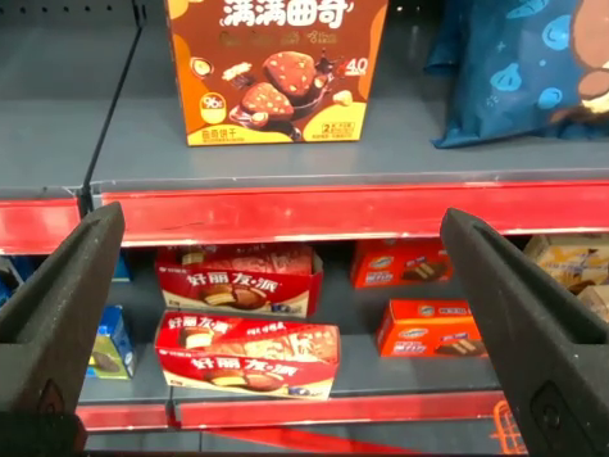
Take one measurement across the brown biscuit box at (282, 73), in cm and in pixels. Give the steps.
True span ≈ 13.3 cm
Opposite edges: (177, 73), (372, 73)
Span in the image = 372 - 177 = 195 px
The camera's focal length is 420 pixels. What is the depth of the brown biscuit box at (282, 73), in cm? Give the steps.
Distance from the camera = focal length * true span / span in the image = 420 * 13.3 / 195 = 28.6 cm
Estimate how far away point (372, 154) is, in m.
0.32
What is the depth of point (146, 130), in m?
0.34
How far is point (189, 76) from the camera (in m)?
0.29
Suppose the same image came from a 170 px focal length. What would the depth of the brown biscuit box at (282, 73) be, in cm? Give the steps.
Distance from the camera = focal length * true span / span in the image = 170 * 13.3 / 195 = 11.6 cm
